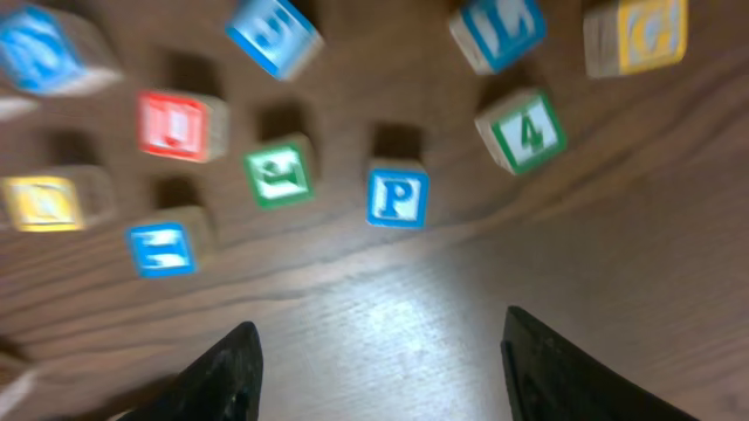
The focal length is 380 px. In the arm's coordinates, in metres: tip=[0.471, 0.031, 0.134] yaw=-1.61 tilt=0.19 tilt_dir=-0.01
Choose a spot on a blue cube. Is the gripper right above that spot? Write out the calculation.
Blue cube: at (399, 186)
Spot straight below the gripper: (373, 225)
Gap right in the image ≈ 0.013 m
Gap up in the image ≈ 0.021 m
Image right, in the arm's axes = (cos(yaw), sin(yaw)) = (cos(-1.61), sin(-1.61)) = (-0.039, -0.999)
Image up, in the arm's axes = (-sin(yaw), cos(yaw)) = (0.999, -0.039)
Move = gap right × image right + gap up × image up = 0.013 × (-0.039, -0.999) + 0.021 × (0.999, -0.039) = (0.020, -0.014) m
Target = tip + move = (0.471, 0.031) + (0.020, -0.014) = (0.491, 0.017) m
Distance to move = √(0.020² + (-0.014)²) = 0.024 m
Lined up (within 0.02 m)? 0.024 ≥ 0.02, so no
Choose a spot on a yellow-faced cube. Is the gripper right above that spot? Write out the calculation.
Yellow-faced cube: at (636, 28)
Spot straight below the gripper: (373, 225)
Gap right in the image ≈ 0.119 m
Gap up in the image ≈ 0.096 m
Image right, in the arm's axes = (cos(yaw), sin(yaw)) = (cos(-1.61), sin(-1.61)) = (-0.039, -0.999)
Image up, in the arm's axes = (-sin(yaw), cos(yaw)) = (0.999, -0.039)
Move = gap right × image right + gap up × image up = 0.119 × (-0.039, -0.999) + 0.096 × (0.999, -0.039) = (0.091, -0.123) m
Target = tip + move = (0.471, 0.031) + (0.091, -0.123) = (0.562, -0.092) m
Distance to move = √(0.091² + (-0.123)²) = 0.153 m
Lined up (within 0.02 m)? 0.153 ≥ 0.02, so no
